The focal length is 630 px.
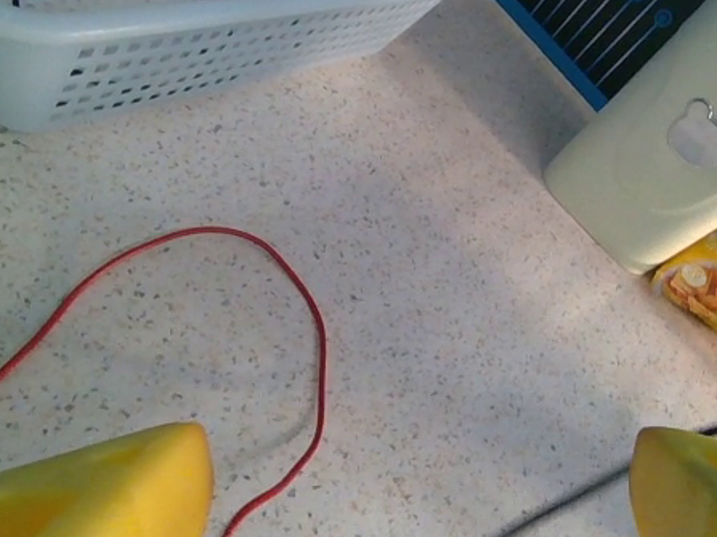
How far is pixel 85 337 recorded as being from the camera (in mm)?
276

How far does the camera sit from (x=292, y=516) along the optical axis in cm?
27.5

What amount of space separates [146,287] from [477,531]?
0.20 m

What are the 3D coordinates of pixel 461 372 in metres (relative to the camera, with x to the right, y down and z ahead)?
(0.059, 0.059, 0.355)

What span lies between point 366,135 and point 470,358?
6.58 inches

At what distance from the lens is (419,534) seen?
0.969 feet

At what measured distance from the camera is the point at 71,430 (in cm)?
25.6

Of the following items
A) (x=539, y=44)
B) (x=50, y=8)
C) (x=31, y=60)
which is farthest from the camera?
(x=539, y=44)

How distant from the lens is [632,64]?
0.62 meters

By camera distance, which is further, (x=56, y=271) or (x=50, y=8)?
(x=50, y=8)

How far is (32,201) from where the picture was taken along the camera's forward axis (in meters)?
0.30

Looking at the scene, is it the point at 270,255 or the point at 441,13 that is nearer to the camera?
the point at 270,255

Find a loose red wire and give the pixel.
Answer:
[320,345]

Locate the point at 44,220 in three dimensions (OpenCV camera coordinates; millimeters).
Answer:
(-143, -22, 295)

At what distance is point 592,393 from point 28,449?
0.31 m

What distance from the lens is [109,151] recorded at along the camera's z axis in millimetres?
329

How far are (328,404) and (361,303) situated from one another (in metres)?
0.06

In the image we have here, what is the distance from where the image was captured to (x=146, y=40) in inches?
10.45
